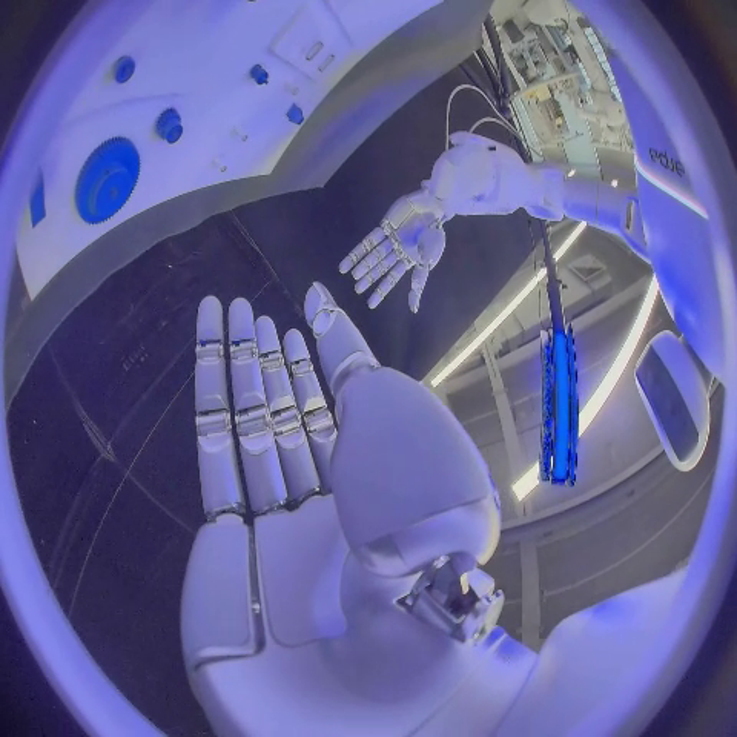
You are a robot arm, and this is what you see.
Question: Estimate the real-world distance between pixel (462,409) and pixel (352,138).
Answer: 2891 mm.

Question: Verify: pixel (178,423) has smaller depth from the camera than pixel (247,243).
Answer: Yes.

Question: Pixel (521,358): how much farther than pixel (352,138)?
Answer: 1846 mm.

Question: Which is closer to where the photo was taken from, pixel (185,257) or pixel (535,323)?
Answer: Pixel (185,257).

Question: Please report the distance between the lens and pixel (462,409).
Answer: 2735 mm.

